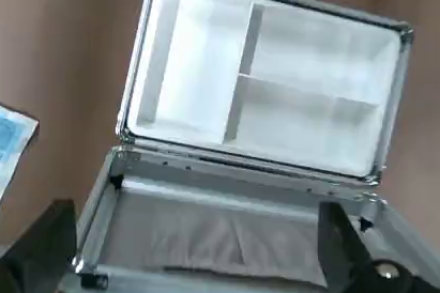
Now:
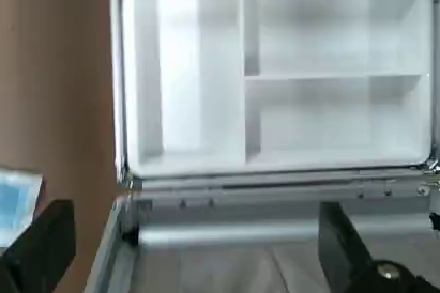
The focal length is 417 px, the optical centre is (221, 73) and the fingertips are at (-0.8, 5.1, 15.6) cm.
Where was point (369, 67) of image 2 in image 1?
[339, 91]
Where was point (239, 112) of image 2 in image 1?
[226, 102]
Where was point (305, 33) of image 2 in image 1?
[294, 50]
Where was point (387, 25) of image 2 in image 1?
[360, 59]
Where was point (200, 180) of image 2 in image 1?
[183, 148]
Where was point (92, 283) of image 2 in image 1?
[86, 212]
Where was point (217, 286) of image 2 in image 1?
[184, 230]
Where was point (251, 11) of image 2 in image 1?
[255, 21]
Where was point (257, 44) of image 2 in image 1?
[253, 49]
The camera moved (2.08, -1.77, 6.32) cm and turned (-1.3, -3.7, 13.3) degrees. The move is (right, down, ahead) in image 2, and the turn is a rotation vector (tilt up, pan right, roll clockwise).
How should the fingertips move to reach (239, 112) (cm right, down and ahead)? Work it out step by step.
Same point in image 1: (226, 102)
Lens distortion: small
With the camera's turn undone = (226, 102) rotated by (1.3, 3.7, -13.3) degrees = (258, 88)
Disparity in y = 88 − 112 = -24 px
Pixels from centre = 88 − 73 = 15 px
Depth = (focal length × move down − pixels from centre × move ahead) / disparity = (417 × (-1.77) − 15 × 6.32) / (-24) = (-738.09 − 94.8) / (-24) = -832.89 / (-24) = 34.7 cm
Right of the camera = (x − centre x) × depth / focal length = (239 − 221) × 34.7 / 417 = 1.5 cm
Down from the camera = (y − centre y) × depth / focal length = (112 − 73) × 34.7 / 417 = 3.2 cm
Offset = (right, down, depth) − fingertips = (1.5, 3.2, 34.7) − (-0.8, 5.1, 15.6) = (2.3, -1.9, 19.1) cm
Between the fingers? no
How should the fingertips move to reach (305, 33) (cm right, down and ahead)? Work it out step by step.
Same point in image 1: (294, 50)
Lens distortion: small
With the camera's turn undone = (294, 50) rotated by (1.3, 3.7, -13.3) degrees = (314, 21)
Disparity in y = 21 − 33 = -12 px
Pixels from centre = 21 − 73 = -52 px
Depth = (focal length × move down − pixels from centre × move ahead) / disparity = (417 × (-1.77) − (-52) × 6.32) / (-12) = (-738.09 − (-328.64)) / (-12) = -409.45 / (-12) = 34.1 cm
Right of the camera = (x − centre x) × depth / focal length = (305 − 221) × 34.1 / 417 = 6.9 cm
Down from the camera = (y − centre y) × depth / focal length = (33 − 73) × 34.1 / 417 = -3.3 cm
Offset = (right, down, depth) − fingertips = (6.9, -3.3, 34.1) − (-0.8, 5.1, 15.6) = (7.7, -8.4, 18.5) cm
Between the fingers? no
